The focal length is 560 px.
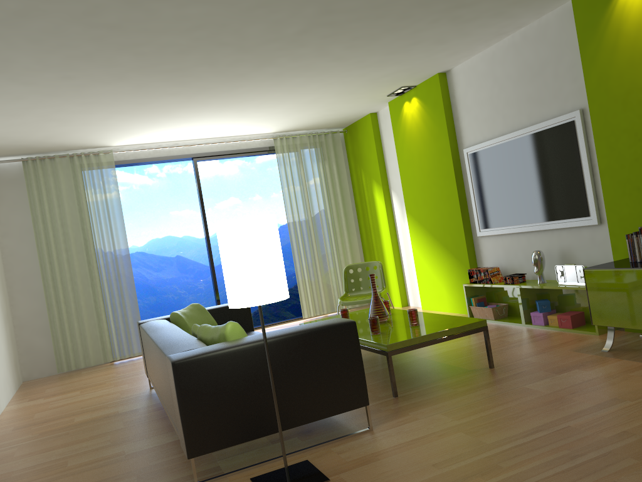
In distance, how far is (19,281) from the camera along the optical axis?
657 centimetres

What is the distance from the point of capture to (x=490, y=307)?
18.2 ft

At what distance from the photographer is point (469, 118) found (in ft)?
18.9

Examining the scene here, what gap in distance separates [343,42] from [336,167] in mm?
3538

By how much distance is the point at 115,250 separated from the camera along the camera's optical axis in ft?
22.5

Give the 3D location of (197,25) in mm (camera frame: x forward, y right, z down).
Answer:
(3720, -828, -1441)

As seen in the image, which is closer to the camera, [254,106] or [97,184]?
[254,106]

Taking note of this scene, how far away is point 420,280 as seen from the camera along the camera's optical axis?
692cm

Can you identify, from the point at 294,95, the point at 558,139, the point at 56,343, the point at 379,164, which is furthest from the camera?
the point at 379,164

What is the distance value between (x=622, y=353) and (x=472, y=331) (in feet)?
3.27

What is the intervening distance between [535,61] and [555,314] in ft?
7.24

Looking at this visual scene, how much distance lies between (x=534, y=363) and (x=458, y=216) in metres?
2.42

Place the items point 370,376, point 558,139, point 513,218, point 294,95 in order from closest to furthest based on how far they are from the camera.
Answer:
point 370,376 < point 558,139 < point 513,218 < point 294,95

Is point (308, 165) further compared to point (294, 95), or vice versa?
point (308, 165)

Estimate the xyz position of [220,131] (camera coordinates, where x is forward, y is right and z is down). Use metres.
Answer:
(7.05, -1.28, -1.39)

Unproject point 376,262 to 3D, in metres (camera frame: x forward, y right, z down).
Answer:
(6.06, 0.60, 0.24)

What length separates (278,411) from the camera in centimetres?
260

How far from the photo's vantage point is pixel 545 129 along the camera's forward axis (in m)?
4.81

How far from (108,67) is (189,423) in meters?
2.85

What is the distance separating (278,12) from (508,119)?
2.58m

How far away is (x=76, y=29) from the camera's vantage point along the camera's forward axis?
137 inches

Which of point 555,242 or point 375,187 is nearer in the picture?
point 555,242

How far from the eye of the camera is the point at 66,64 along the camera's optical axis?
4.02 metres
